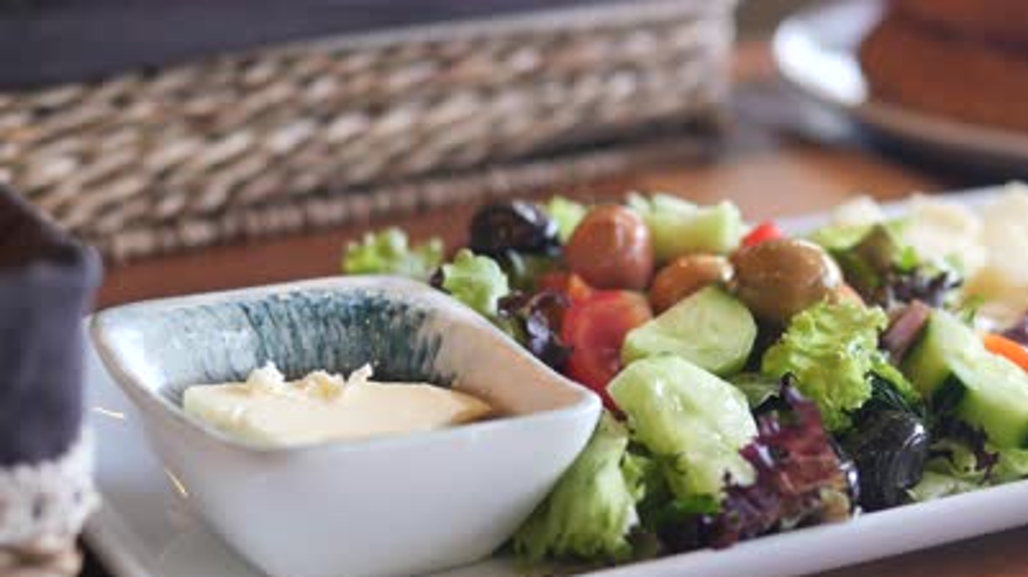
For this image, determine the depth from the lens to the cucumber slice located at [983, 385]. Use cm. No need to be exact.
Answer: 55
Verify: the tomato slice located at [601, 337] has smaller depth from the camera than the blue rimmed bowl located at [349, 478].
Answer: No
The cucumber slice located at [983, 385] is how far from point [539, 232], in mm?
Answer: 116
